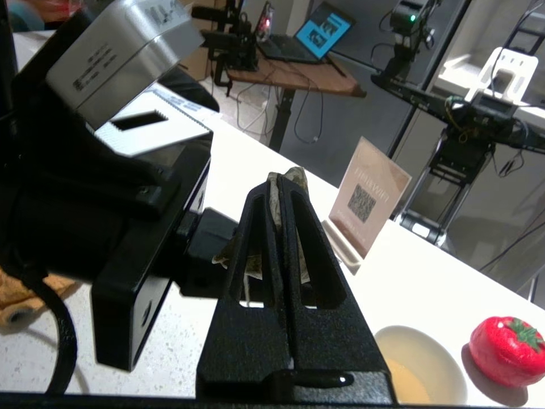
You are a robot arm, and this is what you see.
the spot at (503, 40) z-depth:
67.6 inches
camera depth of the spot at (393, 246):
24.4 inches
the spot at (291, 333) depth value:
3.1 inches
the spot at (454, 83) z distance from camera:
59.1 inches
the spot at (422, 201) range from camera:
67.9 inches
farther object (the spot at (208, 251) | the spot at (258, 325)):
the spot at (208, 251)
